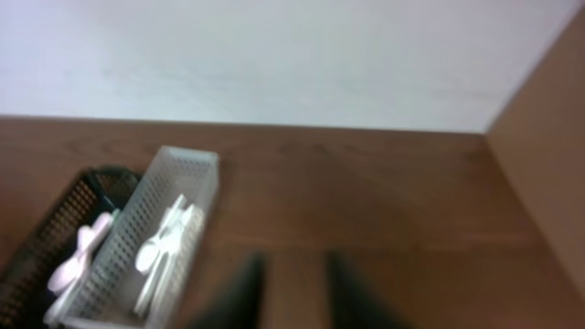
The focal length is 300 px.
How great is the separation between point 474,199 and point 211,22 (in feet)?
2.27

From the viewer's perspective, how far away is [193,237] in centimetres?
54.8

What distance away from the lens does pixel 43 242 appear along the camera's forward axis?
49.7 centimetres

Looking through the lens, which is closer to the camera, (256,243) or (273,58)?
(256,243)

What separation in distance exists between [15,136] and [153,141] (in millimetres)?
353

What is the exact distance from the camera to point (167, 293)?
1.486 feet

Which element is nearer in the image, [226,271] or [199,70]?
[226,271]

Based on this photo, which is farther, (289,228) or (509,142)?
(509,142)

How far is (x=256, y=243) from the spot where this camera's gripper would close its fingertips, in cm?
50.6

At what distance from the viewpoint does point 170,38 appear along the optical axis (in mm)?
629

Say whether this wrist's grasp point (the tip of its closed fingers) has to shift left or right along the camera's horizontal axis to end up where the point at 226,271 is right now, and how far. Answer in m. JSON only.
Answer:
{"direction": "left", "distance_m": 0.117}

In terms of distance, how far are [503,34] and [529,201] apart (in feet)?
1.20

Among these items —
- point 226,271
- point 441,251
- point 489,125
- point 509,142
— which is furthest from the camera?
point 489,125

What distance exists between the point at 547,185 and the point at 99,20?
38.93 inches

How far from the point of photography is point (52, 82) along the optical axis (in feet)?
2.36

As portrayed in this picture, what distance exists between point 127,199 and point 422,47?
2.304 feet

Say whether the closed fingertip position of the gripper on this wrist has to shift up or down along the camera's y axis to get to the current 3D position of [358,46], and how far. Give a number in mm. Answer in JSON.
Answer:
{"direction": "up", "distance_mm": 287}

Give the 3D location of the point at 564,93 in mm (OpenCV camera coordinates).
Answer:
(544, -138, 582)

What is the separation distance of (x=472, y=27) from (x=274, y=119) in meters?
0.48

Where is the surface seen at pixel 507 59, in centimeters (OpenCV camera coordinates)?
(48.5, -23.0, 65.4)

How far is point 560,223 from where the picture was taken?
1.901 feet

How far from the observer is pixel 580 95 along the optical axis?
0.55 metres

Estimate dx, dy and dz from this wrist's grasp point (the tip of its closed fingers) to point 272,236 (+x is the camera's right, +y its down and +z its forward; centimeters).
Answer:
(-3.4, 11.1, 49.8)

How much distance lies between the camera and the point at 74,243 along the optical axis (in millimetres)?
551

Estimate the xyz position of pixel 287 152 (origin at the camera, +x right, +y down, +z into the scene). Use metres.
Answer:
(-0.006, -0.028, 0.748)

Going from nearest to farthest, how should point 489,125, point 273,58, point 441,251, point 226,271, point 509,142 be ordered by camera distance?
point 226,271 → point 441,251 → point 273,58 → point 509,142 → point 489,125

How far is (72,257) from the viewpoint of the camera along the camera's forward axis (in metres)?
0.52
